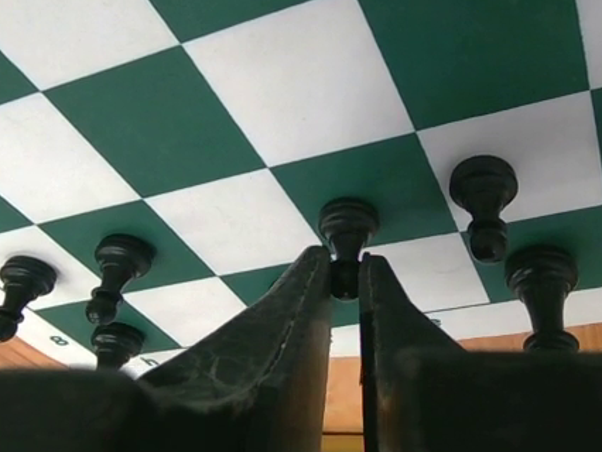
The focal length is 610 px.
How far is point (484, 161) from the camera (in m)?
0.137
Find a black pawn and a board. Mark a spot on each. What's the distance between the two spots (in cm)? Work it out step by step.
Black pawn: at (485, 187), depth ≈ 13.7 cm
Board: at (156, 45), depth ≈ 12.0 cm
Gap in the image plane ≈ 7.4 cm
Depth gap = 13.7 - 12.0 = 1.7 cm
Straight-line distance = sqrt(gap in the image plane^2 + depth gap^2) = sqrt(7.4^2 + 1.7^2) = 7.6 cm
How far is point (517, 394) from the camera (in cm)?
3.3
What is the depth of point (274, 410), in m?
0.072
